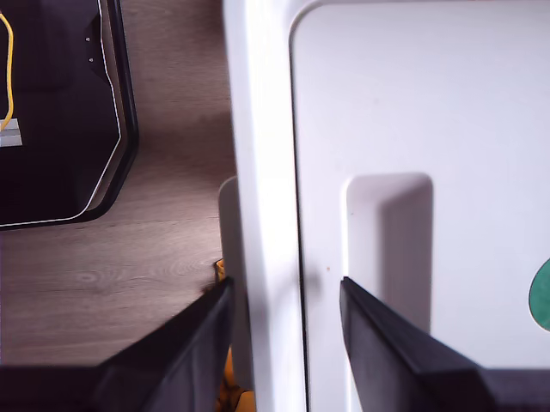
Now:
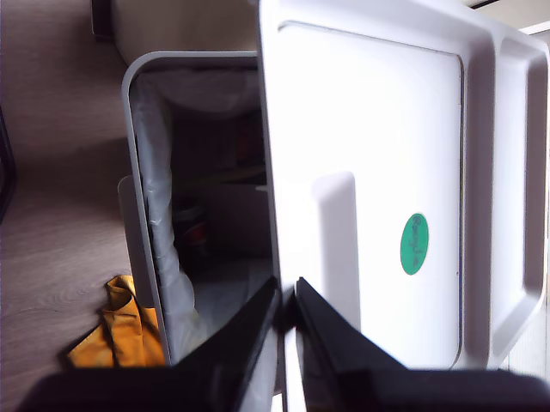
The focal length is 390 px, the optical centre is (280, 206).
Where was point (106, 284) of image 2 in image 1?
[215, 263]
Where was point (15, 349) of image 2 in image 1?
[124, 315]
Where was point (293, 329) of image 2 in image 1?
moved
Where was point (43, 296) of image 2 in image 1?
[154, 267]
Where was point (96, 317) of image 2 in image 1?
[202, 295]
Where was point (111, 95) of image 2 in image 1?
hidden
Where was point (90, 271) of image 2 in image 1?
[200, 248]
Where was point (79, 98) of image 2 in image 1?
[206, 61]
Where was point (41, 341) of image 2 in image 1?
[149, 310]
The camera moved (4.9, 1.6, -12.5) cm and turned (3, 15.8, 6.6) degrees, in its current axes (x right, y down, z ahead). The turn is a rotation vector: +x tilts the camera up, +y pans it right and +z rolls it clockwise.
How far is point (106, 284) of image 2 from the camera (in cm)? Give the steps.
Match in image 1: (215, 263)
Lens distortion: small
Corrected for the turn = (215, 263) rotated by (-3, -15.8, -6.6) degrees = (104, 305)
Parallax in y = 305 - 284 = 21 px
Pixels from centre = 305 - 206 = 99 px
Depth = (focal length * move down - pixels from centre * move ahead) / parallax = (390 * 1.6 - 99 * (-12.5)) / 21 = (624 - (-1237.5)) / 21 = 1861.5 / 21 = 88.6 cm
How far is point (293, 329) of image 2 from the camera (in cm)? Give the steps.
Match in image 1: it moved, so can't triangulate
Estimated depth: about 12.4 cm
